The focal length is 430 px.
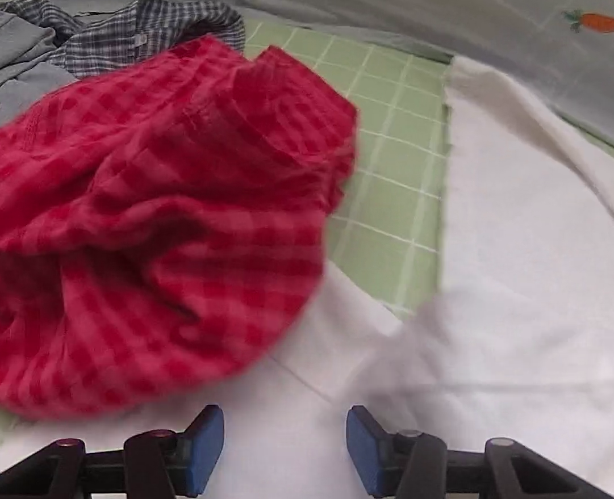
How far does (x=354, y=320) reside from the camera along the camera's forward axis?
0.21 meters

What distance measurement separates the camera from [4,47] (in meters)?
0.27

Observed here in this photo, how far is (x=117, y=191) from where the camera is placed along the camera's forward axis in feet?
0.47

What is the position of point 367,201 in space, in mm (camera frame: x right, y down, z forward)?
(37, -30, 260)

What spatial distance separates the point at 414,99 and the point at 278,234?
0.25 meters

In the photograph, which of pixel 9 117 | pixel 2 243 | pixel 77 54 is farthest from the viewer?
pixel 77 54

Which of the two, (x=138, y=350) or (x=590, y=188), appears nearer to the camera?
(x=138, y=350)

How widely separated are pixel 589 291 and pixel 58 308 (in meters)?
0.31

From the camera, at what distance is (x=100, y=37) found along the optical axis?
0.30 metres

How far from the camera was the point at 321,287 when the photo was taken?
21.7 cm

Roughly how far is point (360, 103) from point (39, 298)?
270 mm

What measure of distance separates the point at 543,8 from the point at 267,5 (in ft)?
0.85

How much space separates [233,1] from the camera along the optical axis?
1.249 feet

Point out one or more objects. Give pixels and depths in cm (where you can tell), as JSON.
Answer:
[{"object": "white shirt", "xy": [541, 300]}, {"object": "green grid mat", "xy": [389, 118], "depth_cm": 31.9}, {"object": "blue checked shirt", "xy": [150, 27]}, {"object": "crumpled red checked garment", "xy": [138, 242]}]

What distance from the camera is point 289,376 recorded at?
186 mm

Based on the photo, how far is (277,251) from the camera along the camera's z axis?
158mm

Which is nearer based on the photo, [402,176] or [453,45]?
[402,176]

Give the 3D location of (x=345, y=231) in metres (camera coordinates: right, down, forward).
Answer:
(0.022, -0.010, 0.242)
